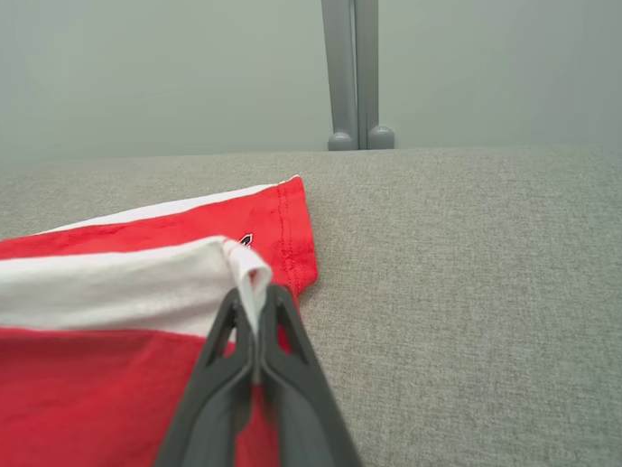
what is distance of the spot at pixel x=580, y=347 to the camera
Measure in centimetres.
21.5
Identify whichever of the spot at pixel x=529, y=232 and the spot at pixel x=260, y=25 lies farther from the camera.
spot at pixel x=260, y=25
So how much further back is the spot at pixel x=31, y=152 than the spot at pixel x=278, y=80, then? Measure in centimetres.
19.5
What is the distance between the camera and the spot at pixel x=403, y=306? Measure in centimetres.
23.9
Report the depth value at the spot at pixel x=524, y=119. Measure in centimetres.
66.4
